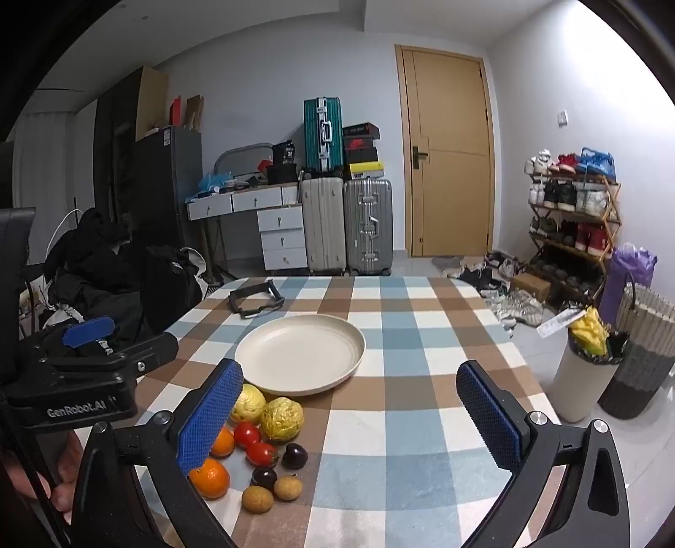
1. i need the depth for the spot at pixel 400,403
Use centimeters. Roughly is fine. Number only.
26
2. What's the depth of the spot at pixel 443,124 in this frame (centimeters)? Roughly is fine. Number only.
188
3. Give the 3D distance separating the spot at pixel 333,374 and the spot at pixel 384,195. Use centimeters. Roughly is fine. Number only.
161
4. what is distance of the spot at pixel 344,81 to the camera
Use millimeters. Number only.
1724
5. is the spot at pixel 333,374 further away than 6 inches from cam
Yes
